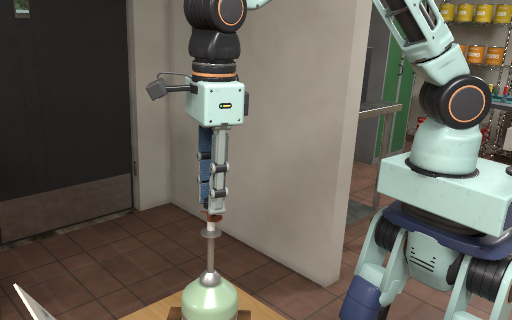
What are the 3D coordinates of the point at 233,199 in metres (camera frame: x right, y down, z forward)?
(-0.138, 0.242, 2.740)

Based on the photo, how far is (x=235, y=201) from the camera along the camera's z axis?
2729 mm

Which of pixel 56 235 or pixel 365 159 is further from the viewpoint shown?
pixel 365 159

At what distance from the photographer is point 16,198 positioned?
2.530 metres

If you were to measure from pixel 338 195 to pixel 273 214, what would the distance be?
1.518 ft

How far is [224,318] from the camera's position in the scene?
0.732 meters

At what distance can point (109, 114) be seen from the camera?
2.800 meters

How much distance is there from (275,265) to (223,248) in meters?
0.346

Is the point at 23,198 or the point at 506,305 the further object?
the point at 23,198

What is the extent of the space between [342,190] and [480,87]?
4.524 ft

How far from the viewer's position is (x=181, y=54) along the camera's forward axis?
9.343 feet

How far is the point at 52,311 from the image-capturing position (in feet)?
6.698

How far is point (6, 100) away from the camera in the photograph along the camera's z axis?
7.767 ft

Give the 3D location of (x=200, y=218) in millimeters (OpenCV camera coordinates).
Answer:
(-377, 397, 3034)

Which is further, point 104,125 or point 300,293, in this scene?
point 104,125

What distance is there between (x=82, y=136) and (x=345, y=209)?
162.0 cm

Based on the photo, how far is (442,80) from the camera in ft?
2.805

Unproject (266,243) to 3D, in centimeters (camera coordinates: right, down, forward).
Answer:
(6.1, 48.5, 259.5)

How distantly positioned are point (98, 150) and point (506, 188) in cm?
245.3

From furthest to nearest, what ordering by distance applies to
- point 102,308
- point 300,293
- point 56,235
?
point 56,235, point 300,293, point 102,308

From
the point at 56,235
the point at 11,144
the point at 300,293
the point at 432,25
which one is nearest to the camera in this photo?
the point at 432,25

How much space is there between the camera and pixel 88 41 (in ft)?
8.504

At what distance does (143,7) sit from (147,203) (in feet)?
4.267
